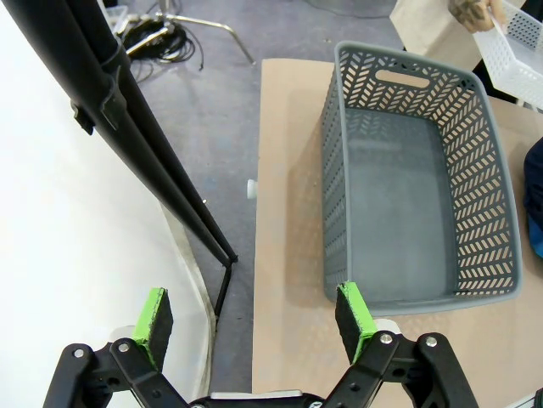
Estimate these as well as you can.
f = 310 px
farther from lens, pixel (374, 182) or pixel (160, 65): Pixel (160, 65).
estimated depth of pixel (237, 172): 1.36 m.
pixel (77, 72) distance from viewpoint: 0.13 m.
